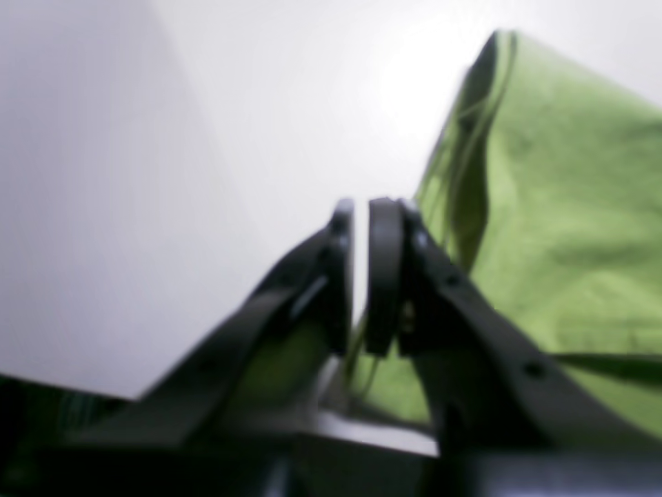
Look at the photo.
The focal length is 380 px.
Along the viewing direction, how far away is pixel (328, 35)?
16.5 cm
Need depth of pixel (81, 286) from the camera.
15.6 cm
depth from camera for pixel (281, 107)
16.2 cm
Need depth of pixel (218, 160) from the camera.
16.0 cm
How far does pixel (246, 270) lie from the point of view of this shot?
15.5 cm
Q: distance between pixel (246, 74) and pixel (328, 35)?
3.9 cm
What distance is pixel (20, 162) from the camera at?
16.2 cm
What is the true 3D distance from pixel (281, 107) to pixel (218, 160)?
3.4 cm
